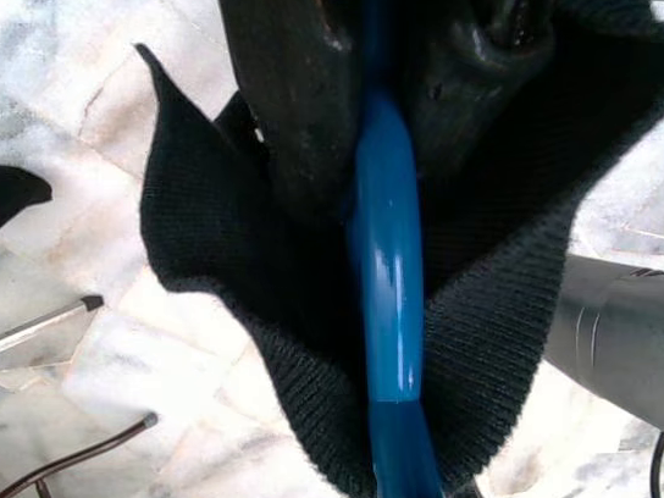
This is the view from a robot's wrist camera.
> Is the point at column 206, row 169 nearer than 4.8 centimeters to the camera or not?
No.
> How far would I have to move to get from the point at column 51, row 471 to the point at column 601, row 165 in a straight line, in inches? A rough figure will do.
45 inches.
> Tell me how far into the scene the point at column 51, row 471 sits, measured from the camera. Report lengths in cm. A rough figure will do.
96 centimeters.
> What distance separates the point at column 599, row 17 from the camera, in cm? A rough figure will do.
6 centimeters.
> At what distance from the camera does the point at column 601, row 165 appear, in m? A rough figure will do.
0.06 meters.
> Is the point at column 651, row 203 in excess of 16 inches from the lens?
Yes.
